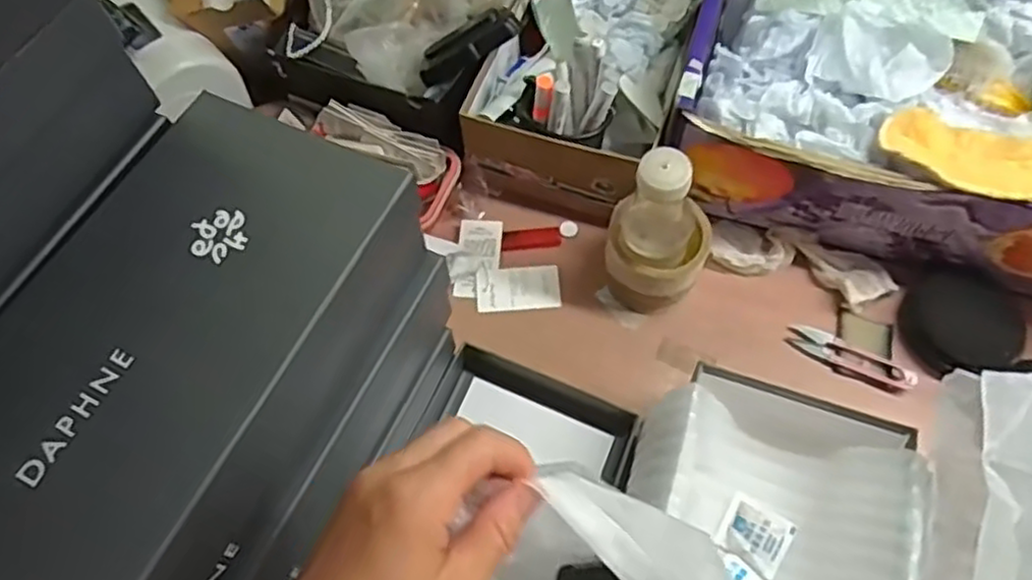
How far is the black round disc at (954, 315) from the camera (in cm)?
63.2
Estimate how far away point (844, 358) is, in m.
0.629
